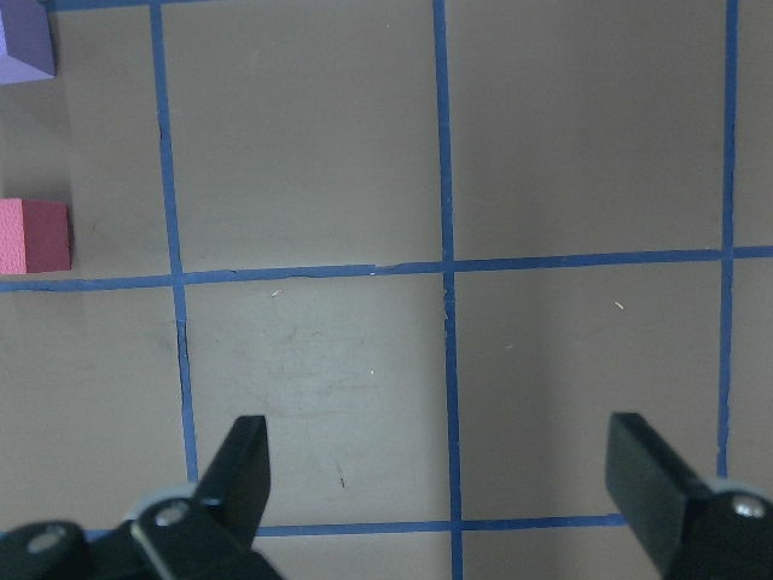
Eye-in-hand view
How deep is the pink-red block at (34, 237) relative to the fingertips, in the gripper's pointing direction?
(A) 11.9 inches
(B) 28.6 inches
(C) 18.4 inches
(A)
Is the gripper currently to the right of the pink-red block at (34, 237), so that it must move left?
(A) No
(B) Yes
(B)
